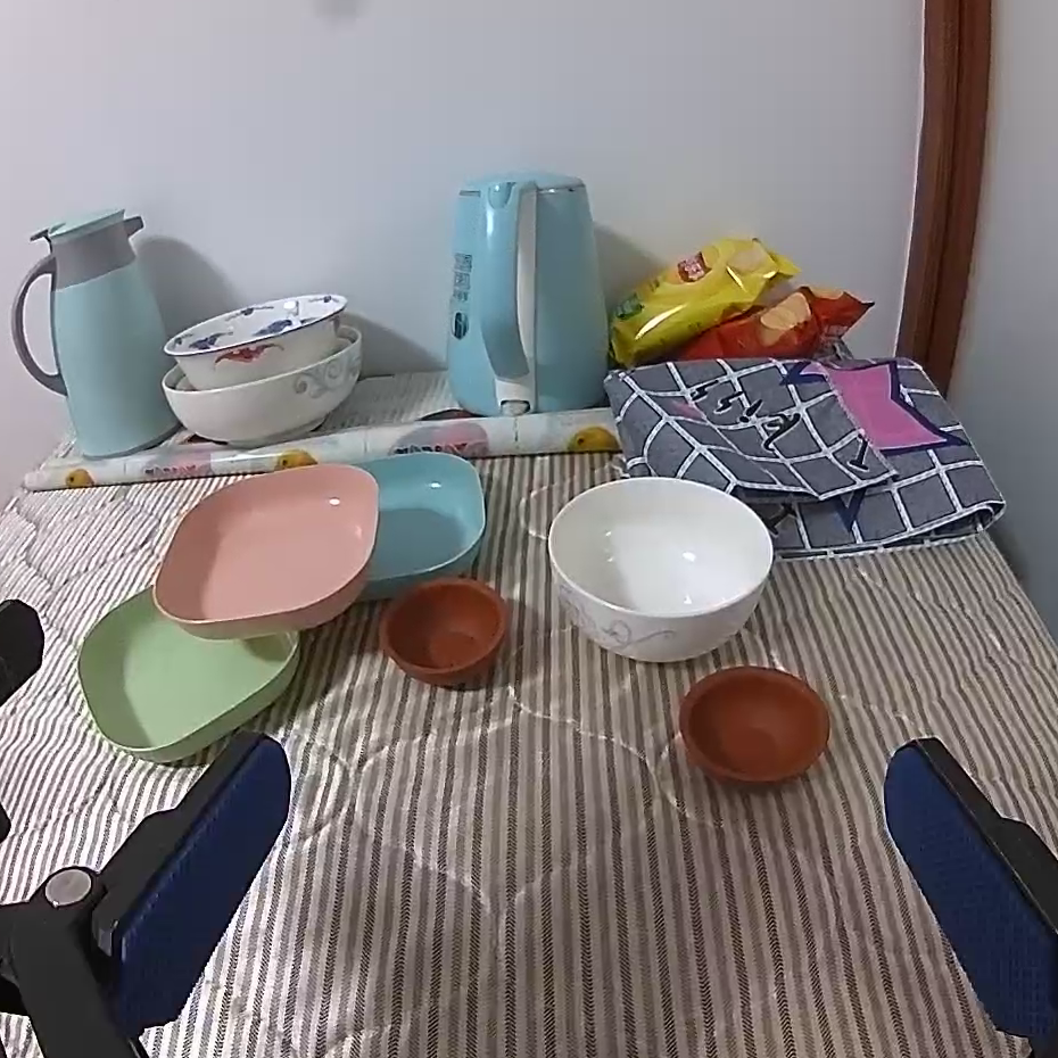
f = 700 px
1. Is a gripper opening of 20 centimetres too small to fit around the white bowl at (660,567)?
no
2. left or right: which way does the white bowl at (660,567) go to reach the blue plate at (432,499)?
left
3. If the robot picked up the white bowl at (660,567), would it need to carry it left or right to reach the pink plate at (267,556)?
left
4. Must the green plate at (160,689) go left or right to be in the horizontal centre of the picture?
right
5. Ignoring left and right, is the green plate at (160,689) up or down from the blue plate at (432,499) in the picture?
down
